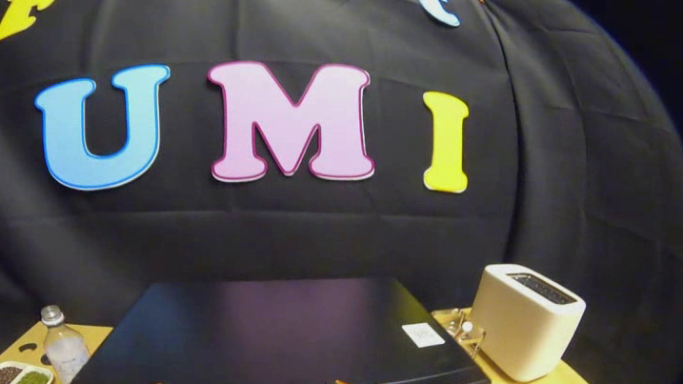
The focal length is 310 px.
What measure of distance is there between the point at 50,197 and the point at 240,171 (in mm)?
444

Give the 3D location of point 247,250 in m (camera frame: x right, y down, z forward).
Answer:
(-0.201, 0.142, 0.637)

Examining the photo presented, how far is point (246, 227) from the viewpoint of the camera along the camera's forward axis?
2.079 ft

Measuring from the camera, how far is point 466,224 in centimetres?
83.9

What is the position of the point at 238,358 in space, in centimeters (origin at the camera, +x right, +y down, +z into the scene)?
(-7.3, 14.4, 19.5)

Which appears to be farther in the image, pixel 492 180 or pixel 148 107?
pixel 492 180

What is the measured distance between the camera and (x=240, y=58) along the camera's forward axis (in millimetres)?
606

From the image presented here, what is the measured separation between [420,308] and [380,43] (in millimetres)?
707

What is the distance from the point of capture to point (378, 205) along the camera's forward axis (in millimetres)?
733

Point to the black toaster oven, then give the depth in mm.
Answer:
[278,340], 228 mm

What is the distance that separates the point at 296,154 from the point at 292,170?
39 millimetres

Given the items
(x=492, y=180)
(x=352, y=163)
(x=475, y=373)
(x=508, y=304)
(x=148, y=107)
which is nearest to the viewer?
(x=475, y=373)

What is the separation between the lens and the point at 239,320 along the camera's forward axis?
0.253 m

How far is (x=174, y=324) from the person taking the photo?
23.2 centimetres

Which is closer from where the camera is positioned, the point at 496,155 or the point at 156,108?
the point at 156,108

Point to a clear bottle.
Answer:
(64, 347)

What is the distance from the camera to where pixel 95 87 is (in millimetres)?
499

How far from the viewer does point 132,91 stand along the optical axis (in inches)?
20.98

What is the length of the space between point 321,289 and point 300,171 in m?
0.380

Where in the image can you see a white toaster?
(526,318)
